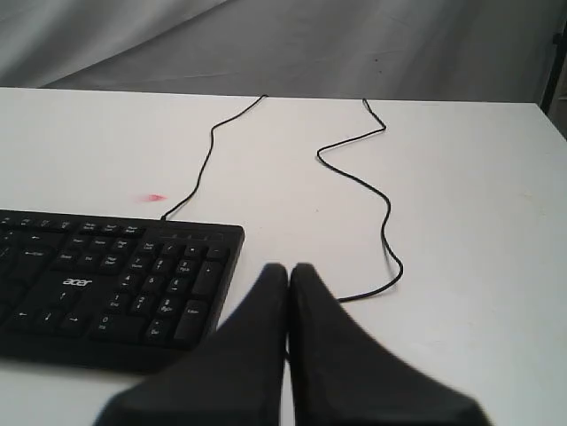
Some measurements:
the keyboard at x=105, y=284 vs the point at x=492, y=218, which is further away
The point at x=492, y=218.

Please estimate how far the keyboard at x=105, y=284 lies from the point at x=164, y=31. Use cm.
About 96.3 cm.

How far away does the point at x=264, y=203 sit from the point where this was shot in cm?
About 45.2 cm.

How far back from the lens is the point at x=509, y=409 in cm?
About 27.0 cm.

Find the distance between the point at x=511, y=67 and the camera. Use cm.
About 110.5 cm.

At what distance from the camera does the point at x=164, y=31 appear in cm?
About 114.3 cm.

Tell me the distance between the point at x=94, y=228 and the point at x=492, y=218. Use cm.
About 36.9 cm.

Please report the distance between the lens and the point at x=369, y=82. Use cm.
About 115.9 cm.

